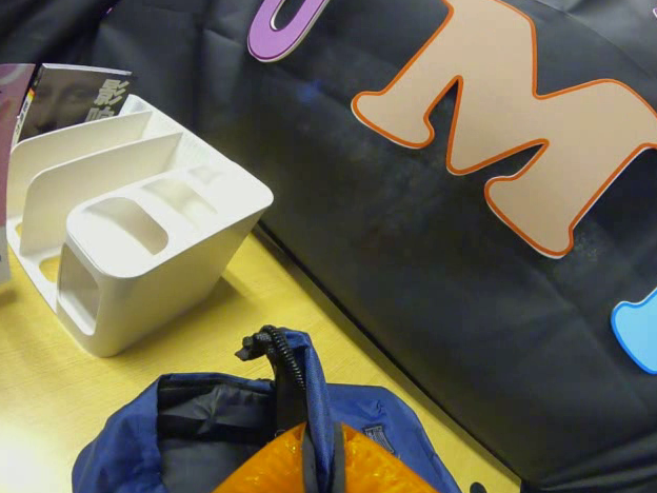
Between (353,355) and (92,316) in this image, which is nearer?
(92,316)

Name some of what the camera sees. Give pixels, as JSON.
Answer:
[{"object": "schoolbag", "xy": [201, 464]}]

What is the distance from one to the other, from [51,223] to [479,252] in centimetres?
56.0

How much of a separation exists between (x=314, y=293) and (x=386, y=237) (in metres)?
0.212

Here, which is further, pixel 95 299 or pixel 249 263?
pixel 249 263

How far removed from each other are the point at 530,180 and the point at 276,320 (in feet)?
1.450

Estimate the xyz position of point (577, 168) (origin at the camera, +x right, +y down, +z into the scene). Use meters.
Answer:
(0.318, -0.126, 0.340)

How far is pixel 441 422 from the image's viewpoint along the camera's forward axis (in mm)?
535

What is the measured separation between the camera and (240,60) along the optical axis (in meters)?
0.502

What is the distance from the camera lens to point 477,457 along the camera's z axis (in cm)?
50.2

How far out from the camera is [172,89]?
1.954 ft

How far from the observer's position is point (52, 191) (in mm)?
275

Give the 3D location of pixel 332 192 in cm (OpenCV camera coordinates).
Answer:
(0.6, -9.8, 52.8)

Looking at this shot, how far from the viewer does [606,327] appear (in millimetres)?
354

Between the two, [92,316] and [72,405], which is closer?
[72,405]

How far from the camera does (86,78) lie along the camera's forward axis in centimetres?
27.1

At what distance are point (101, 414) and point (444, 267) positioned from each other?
482 millimetres

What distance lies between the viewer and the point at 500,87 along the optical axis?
1.140ft
